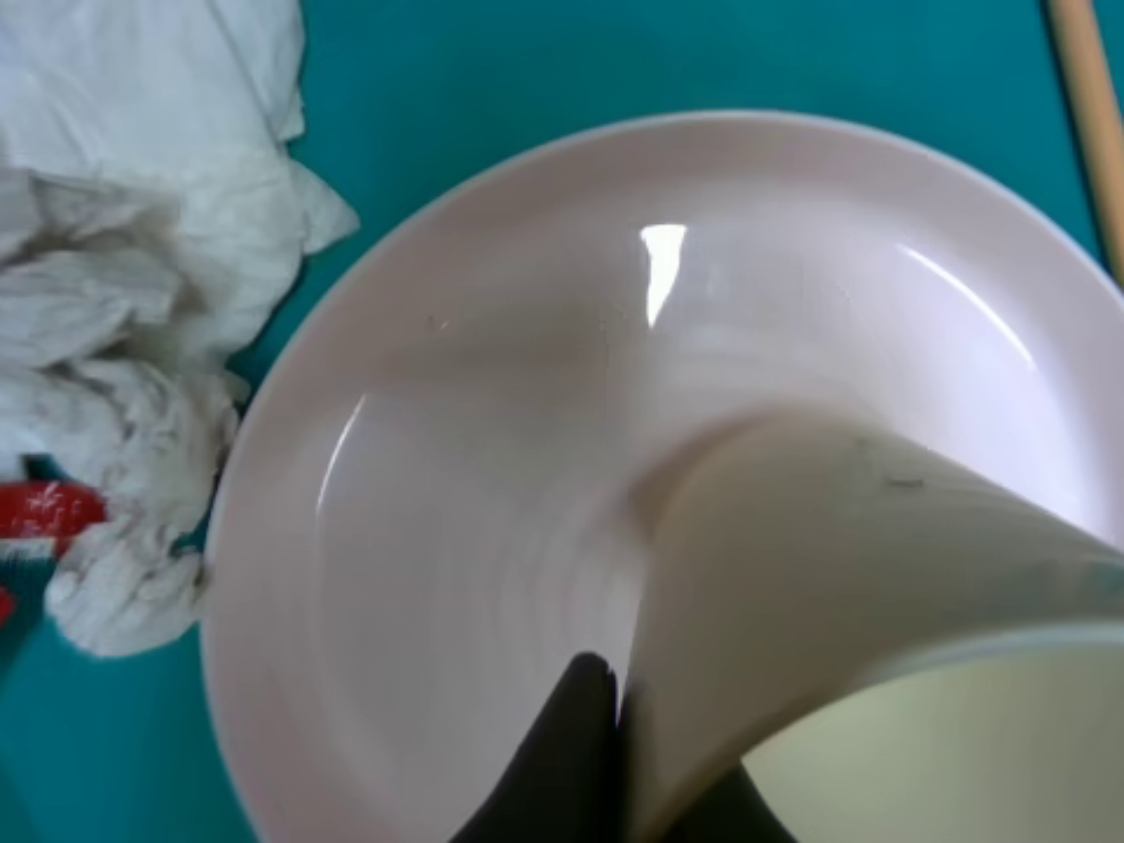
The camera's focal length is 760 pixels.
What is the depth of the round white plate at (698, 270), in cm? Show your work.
Real size ≈ 16.7 cm
Edges: (217, 581), (1115, 293)
Size in pixels = √((1115 − 217)² + (581 − 293)²) = 943 px
Depth = focal length × real size ÷ size in pixels = 760 × 16.7 ÷ 943 = 13.5 cm
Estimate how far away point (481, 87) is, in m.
0.14
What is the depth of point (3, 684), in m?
0.15
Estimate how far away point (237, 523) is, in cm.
13.1
